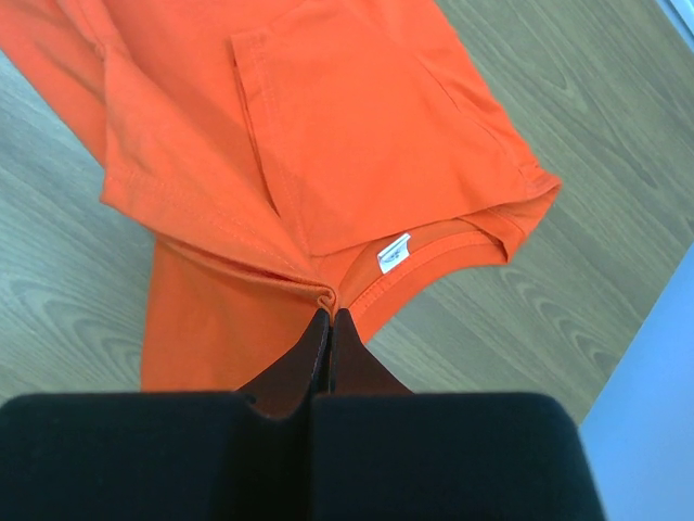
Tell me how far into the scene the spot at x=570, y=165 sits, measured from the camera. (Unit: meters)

0.373 m

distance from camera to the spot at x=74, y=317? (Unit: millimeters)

262 mm

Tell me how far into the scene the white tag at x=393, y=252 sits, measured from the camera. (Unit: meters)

0.318 m

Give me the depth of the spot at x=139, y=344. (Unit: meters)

0.274 m

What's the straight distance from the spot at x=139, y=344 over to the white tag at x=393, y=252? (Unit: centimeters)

18.3 cm

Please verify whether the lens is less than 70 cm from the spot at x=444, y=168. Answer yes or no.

yes

